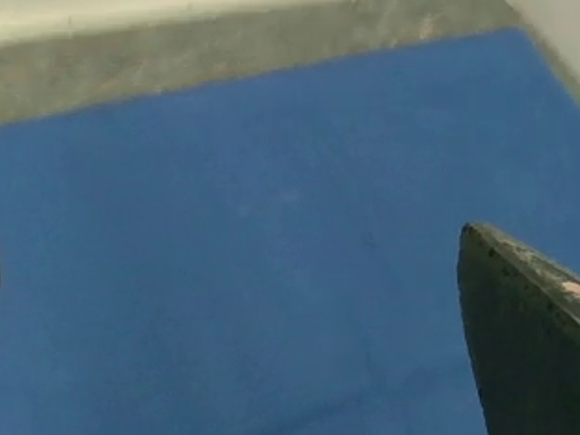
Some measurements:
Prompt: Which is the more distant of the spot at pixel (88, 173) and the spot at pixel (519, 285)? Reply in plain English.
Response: It would be the spot at pixel (88, 173).

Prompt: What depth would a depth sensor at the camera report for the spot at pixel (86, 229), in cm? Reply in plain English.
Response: I'd say 57.5 centimetres.

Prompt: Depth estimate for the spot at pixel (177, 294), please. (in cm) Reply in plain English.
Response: It's 57.1 centimetres away.

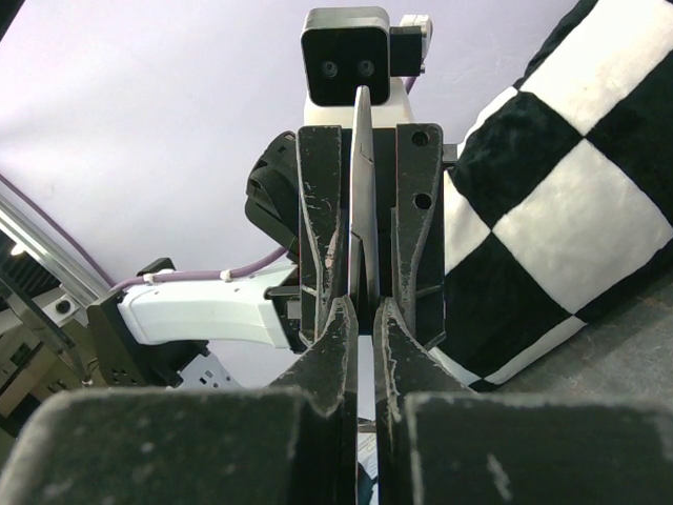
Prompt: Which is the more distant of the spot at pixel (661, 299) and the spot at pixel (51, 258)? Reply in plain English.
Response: It would be the spot at pixel (51, 258).

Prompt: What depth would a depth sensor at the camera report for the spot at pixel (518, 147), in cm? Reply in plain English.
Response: I'd say 50.7 centimetres.

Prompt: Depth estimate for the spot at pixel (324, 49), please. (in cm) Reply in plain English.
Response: It's 22.1 centimetres away.

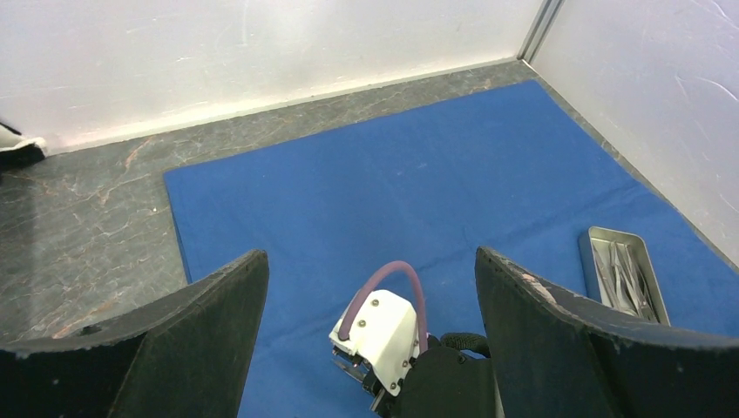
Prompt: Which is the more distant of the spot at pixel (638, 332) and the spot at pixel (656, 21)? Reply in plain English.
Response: It would be the spot at pixel (656, 21).

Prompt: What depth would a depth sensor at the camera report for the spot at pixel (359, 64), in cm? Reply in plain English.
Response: I'd say 71.1 centimetres.

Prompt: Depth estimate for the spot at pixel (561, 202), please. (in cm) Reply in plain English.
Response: It's 61.4 centimetres away.

